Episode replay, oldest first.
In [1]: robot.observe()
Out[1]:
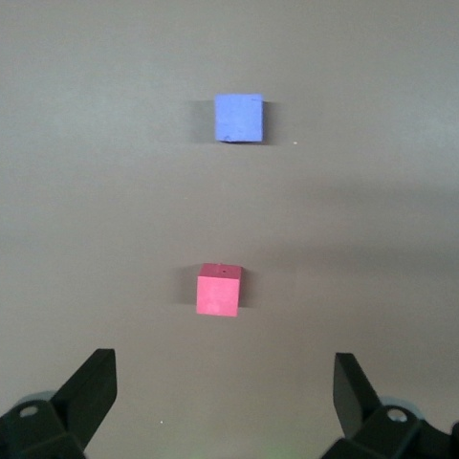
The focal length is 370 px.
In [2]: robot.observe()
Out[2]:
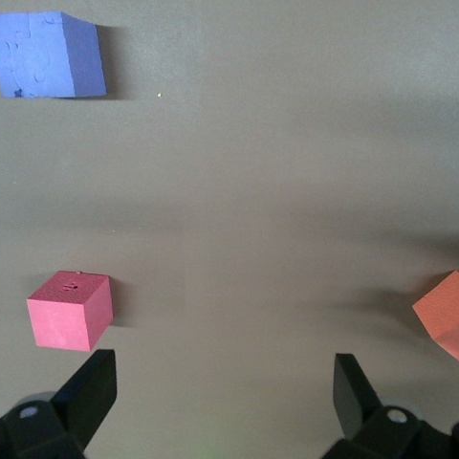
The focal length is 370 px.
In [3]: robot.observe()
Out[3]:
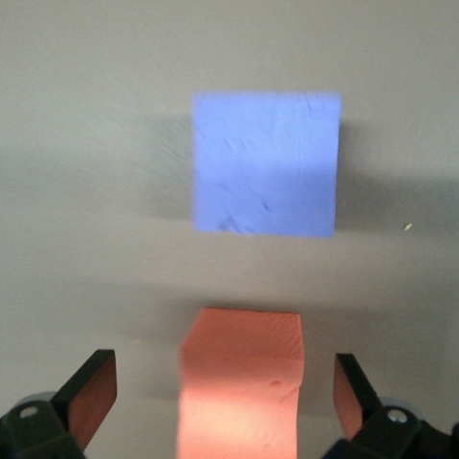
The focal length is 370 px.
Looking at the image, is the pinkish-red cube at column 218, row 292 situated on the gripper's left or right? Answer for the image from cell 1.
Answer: left
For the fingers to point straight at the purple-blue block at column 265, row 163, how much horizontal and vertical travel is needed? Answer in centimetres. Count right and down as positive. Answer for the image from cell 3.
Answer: (1.8, -9.3)
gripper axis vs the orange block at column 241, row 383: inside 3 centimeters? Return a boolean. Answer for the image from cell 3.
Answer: True
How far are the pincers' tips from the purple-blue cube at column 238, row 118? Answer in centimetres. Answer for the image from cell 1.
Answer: 38.4
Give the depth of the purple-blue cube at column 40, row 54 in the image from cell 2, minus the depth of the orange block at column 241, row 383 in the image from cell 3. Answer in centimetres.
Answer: 9.9
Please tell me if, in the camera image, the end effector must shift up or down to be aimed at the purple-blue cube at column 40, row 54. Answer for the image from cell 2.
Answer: up
